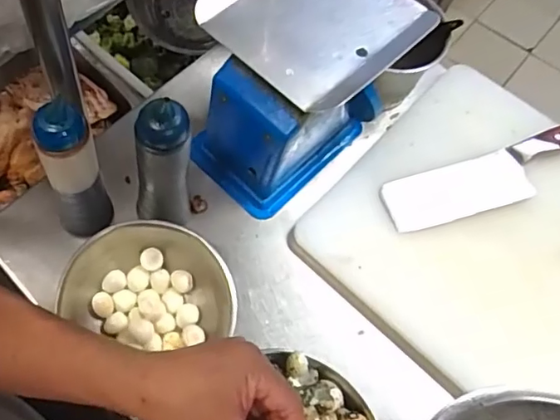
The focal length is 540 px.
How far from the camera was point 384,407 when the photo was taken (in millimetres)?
589

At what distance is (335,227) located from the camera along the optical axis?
0.648 meters

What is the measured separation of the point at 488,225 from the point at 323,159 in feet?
0.624

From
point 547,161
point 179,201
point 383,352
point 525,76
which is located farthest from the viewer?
point 525,76

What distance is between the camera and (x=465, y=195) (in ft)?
2.241

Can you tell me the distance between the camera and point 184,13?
959mm

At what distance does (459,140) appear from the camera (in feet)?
2.337

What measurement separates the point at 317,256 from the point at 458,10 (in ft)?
5.039

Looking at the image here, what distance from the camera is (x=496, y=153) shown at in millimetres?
708

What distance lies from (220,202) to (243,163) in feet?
0.176

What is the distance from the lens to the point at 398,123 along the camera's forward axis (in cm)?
71.4

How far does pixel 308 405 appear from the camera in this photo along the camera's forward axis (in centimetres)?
49.5

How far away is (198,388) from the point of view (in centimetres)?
38.6

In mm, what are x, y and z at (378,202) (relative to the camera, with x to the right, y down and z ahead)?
(108, -12, 669)

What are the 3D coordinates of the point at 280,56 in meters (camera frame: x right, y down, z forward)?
(-0.002, -0.138, 0.478)

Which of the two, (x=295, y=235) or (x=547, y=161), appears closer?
(x=295, y=235)

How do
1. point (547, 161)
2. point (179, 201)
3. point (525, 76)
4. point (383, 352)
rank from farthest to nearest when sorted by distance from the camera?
point (525, 76) > point (547, 161) > point (383, 352) > point (179, 201)

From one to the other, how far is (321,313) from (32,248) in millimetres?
331

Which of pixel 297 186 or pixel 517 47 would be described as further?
pixel 517 47

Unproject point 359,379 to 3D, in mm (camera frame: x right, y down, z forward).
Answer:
(74, 172, 599)

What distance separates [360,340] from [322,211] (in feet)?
0.480

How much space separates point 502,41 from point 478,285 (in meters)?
1.517

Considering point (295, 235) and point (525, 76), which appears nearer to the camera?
point (295, 235)
